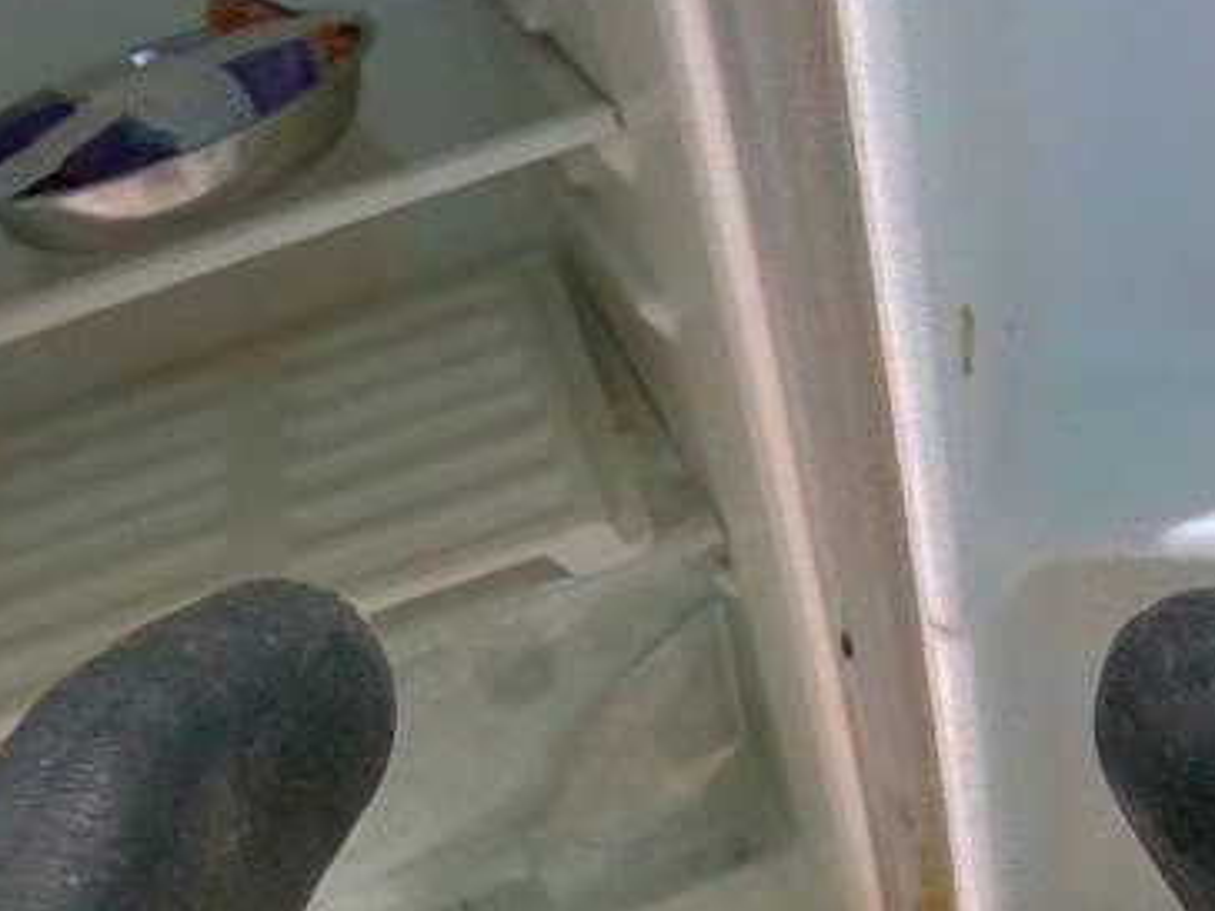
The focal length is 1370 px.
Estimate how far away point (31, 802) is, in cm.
6.6
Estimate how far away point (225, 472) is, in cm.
65.1
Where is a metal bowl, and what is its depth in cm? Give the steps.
Position in the image: (155, 101)
Edges: (2, 225), (363, 17)
Apparent size = √((363 − 2)² + (225 − 17)²) = 417 px
Actual size ≈ 15.0 cm
Depth = focal length × actual size ÷ apparent size = 1370 × 15.0 ÷ 417 = 49.3 cm
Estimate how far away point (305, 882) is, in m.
0.10
